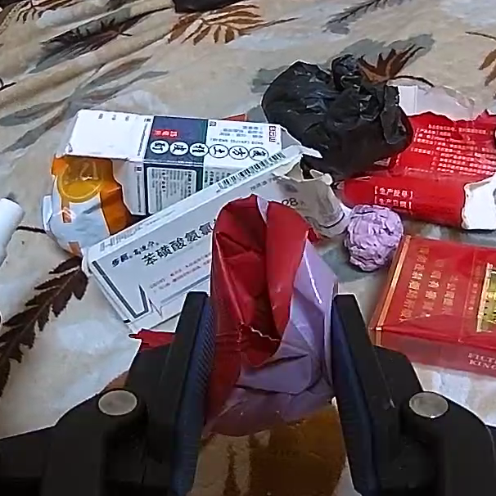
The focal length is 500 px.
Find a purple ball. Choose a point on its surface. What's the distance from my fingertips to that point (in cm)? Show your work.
Where the fingertips would meet: pixel (270, 316), depth ~ 12.9 cm
Purple ball: pixel (374, 236), depth ~ 23.7 cm
Ahead = object depth - fingertip depth = 23.7 - 12.9 = 10.8 cm
Right of the fingertips ~ 5.1 cm
Down from the fingertips ~ -0.8 cm
Straight-line distance = sqrt(ahead**2 + right**2 + down**2) = sqrt(10.8**2 + 5.1**2 + (-0.8)**2) = 12.0 cm
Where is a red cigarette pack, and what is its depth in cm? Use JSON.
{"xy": [472, 308], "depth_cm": 18.9}
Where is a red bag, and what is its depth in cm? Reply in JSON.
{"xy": [259, 268], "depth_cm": 11.2}
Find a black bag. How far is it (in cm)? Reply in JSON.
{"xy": [337, 116], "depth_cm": 24.2}
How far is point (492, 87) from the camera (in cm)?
33.2
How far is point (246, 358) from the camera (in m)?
0.104
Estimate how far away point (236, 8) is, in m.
0.535
